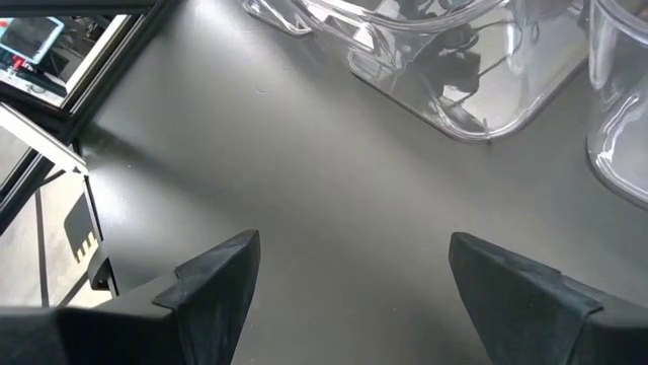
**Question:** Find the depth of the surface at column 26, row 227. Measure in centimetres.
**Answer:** Estimated at 247.3 cm.

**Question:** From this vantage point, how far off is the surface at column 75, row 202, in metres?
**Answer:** 2.191 m, roughly.

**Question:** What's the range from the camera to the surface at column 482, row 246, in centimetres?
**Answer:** Around 9.2 cm.

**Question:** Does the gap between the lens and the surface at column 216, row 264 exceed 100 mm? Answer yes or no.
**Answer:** No.

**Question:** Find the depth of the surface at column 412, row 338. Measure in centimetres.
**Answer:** That's 16.7 cm.

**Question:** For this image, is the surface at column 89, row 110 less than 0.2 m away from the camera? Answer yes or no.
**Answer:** No.

